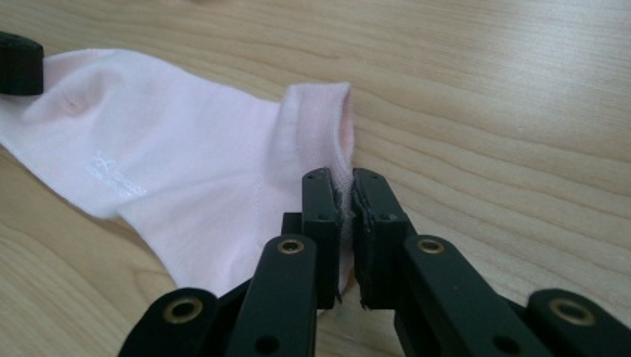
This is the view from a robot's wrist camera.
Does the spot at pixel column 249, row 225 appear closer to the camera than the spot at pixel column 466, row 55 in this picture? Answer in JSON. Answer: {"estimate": true}
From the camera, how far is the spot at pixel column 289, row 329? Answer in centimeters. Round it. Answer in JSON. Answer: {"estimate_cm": 5}
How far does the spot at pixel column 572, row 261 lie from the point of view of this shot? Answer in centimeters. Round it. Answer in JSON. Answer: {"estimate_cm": 10}
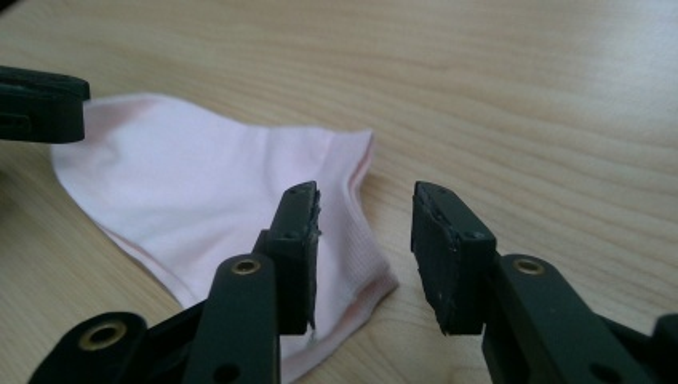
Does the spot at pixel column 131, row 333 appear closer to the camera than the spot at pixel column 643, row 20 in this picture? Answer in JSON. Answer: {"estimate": true}
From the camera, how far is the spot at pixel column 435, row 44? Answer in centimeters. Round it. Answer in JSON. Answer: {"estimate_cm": 19}
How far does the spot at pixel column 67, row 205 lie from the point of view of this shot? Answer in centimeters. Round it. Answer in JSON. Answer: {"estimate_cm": 19}
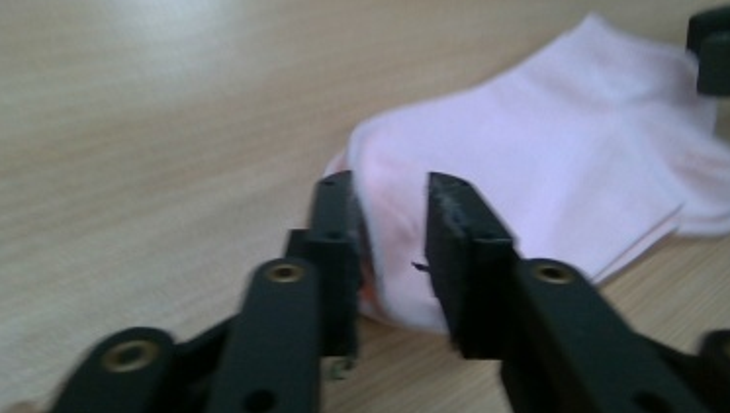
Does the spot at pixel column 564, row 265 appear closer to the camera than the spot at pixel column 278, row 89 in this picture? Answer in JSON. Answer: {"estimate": true}
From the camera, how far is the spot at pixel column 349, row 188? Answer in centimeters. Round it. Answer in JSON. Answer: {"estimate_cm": 10}
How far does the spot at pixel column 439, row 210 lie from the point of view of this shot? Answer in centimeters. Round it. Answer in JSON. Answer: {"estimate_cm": 9}
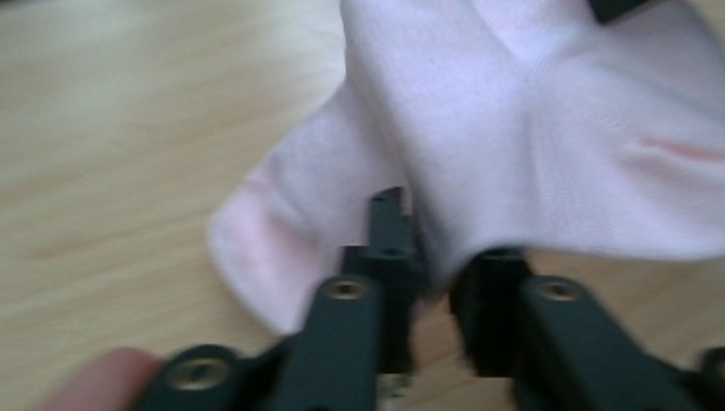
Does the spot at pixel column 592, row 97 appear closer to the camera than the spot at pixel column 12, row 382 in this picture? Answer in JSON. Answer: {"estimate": true}
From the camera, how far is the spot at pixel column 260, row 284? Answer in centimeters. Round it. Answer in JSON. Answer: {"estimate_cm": 15}
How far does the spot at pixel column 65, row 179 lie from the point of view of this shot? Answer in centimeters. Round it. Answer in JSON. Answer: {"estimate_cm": 21}
